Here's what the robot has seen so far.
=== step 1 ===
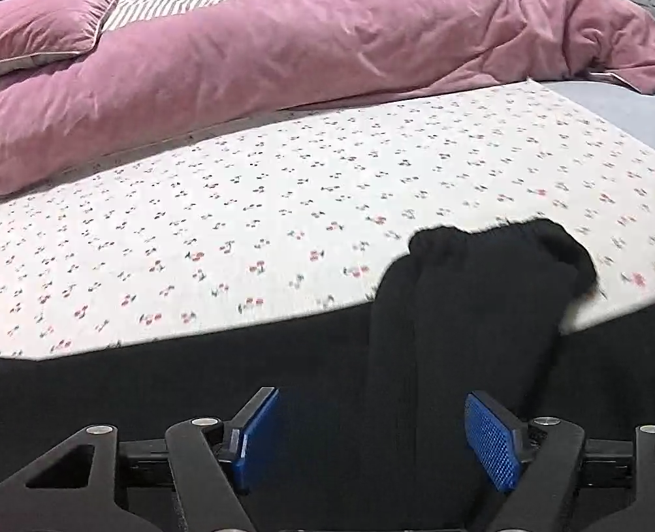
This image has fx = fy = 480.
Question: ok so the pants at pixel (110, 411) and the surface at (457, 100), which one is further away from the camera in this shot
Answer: surface at (457, 100)

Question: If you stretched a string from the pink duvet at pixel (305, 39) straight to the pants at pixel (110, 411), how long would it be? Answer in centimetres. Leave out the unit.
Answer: 55.6

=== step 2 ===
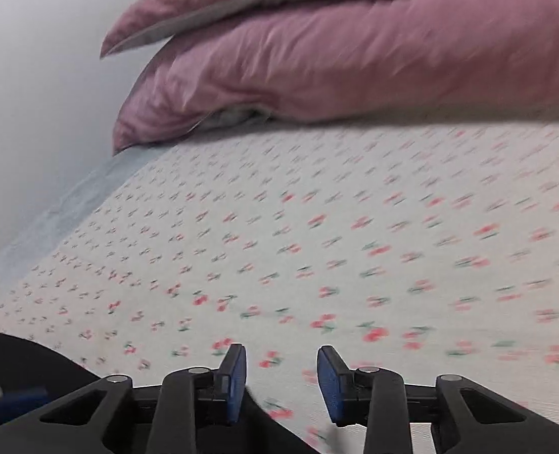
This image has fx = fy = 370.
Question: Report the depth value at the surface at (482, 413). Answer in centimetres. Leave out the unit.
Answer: 6.7

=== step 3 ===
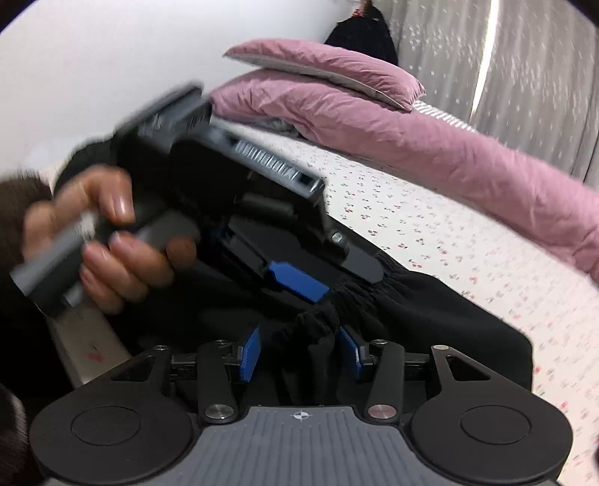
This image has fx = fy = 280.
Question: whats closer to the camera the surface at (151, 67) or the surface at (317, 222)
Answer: surface at (317, 222)

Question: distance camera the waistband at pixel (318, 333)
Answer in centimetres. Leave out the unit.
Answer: 14.1

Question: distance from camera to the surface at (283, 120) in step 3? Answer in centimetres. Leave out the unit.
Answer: 78.0

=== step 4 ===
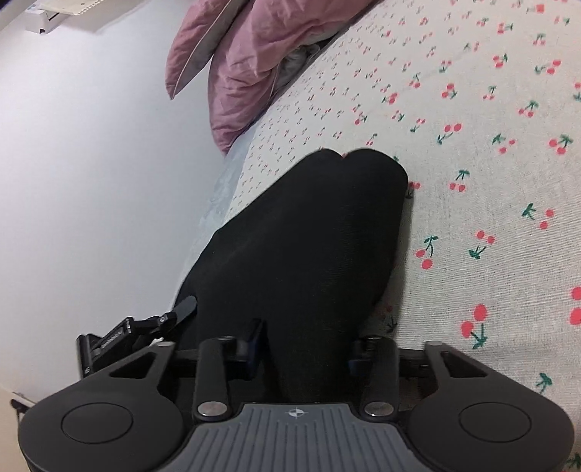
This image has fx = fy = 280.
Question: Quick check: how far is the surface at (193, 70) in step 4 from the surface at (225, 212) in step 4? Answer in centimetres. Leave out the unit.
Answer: 45.1

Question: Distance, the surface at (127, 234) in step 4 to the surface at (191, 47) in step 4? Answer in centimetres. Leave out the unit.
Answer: 84.3

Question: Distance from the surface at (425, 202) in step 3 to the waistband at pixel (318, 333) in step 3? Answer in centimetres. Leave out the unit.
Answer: 48.5

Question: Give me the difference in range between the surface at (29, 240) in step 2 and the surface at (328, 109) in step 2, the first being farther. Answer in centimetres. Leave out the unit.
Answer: 10.5

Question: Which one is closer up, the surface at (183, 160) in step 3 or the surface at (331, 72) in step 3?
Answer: surface at (183, 160) in step 3

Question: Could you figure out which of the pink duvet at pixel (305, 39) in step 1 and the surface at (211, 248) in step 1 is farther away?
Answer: pink duvet at pixel (305, 39) in step 1

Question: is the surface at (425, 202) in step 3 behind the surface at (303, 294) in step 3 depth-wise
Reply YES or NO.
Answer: YES

